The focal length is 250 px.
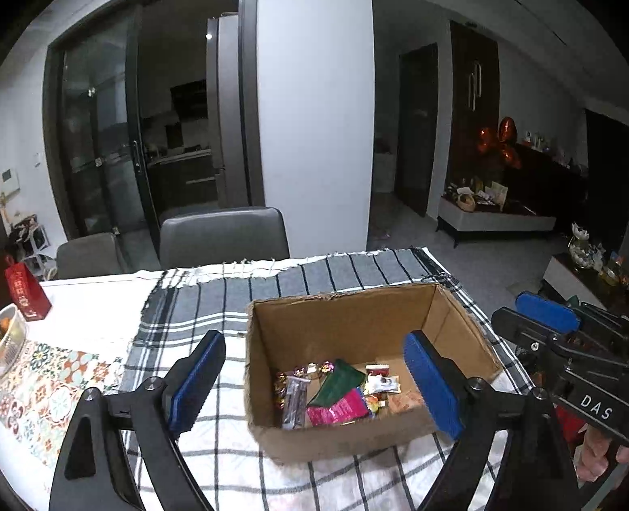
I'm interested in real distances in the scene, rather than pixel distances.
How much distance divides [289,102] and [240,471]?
4.338ft

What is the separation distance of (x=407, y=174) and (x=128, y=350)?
3298 mm

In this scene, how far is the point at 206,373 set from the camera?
0.289 ft

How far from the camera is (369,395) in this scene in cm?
28.3

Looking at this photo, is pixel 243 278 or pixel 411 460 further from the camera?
pixel 243 278

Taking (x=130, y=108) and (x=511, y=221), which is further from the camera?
(x=511, y=221)

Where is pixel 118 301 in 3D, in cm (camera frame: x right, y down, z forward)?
(-48.8, 10.8, 47.1)

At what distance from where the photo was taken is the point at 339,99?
1.072m

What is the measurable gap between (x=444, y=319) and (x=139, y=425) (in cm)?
31.2

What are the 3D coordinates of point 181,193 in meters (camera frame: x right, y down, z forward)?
(-1.806, -0.857, 2.984)

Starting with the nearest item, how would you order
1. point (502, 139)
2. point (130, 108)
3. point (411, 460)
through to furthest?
point (411, 460) → point (130, 108) → point (502, 139)

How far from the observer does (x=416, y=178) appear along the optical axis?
2.752m

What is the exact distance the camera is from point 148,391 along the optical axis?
64 millimetres

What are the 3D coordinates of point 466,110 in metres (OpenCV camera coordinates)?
(1.450, -1.413, 1.755)

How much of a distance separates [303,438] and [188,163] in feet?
11.178

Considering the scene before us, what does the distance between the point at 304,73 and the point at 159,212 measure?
2943 millimetres

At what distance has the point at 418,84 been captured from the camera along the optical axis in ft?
7.384

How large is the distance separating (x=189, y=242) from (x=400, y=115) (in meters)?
3.277

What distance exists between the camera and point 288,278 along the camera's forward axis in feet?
1.820

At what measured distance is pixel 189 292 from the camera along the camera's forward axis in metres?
0.510

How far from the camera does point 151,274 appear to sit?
0.567 m

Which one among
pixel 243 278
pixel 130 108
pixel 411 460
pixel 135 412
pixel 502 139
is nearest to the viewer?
pixel 135 412

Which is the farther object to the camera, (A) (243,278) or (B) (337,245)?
(B) (337,245)
